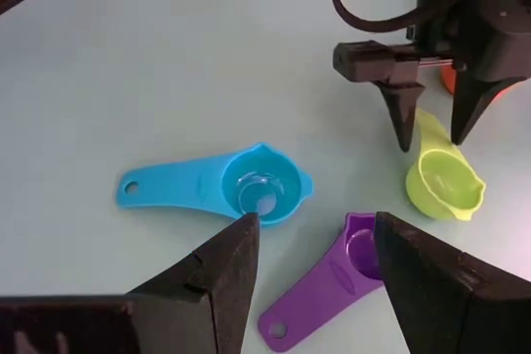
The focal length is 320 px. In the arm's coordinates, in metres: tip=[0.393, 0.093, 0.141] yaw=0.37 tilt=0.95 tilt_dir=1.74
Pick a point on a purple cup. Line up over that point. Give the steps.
Purple cup: pixel (360, 247)
Where the gripper would land: (257, 309)
Gap right in the picture ≈ 0.079 m
Gap up in the picture ≈ 0.049 m
Picture right, in the arm's axes = (cos(yaw), sin(yaw)) = (cos(0.37), sin(0.37)) = (0.932, 0.362)
Picture up, in the arm's axes = (-sin(yaw), cos(yaw)) = (-0.362, 0.932)
Move = gap right × picture right + gap up × picture up = 0.079 × (0.932, 0.362) + 0.049 × (-0.362, 0.932) = (0.056, 0.074) m
Goal = tip + move = (0.393, 0.093) + (0.056, 0.074) = (0.449, 0.167) m
Distance to move = √(0.056² + 0.074²) = 0.093 m
Lined up before moving (within 0.02 m)? 0.093 ≥ 0.02, so no
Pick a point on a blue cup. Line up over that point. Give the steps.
Blue cup: pixel (262, 187)
Where the gripper would land: (257, 309)
Gap right in the picture ≈ -0.005 m
Gap up in the picture ≈ 0.087 m
Picture right, in the arm's axes = (cos(yaw), sin(yaw)) = (cos(0.37), sin(0.37)) = (0.932, 0.362)
Picture up, in the arm's axes = (-sin(yaw), cos(yaw)) = (-0.362, 0.932)
Move = gap right × picture right + gap up × picture up = -0.005 × (0.932, 0.362) + 0.087 × (-0.362, 0.932) = (-0.036, 0.079) m
Goal = tip + move = (0.393, 0.093) + (-0.036, 0.079) = (0.357, 0.172) m
Distance to move = √((-0.036)² + 0.079²) = 0.087 m
Lined up before moving (within 0.02 m)? 0.087 ≥ 0.02, so no
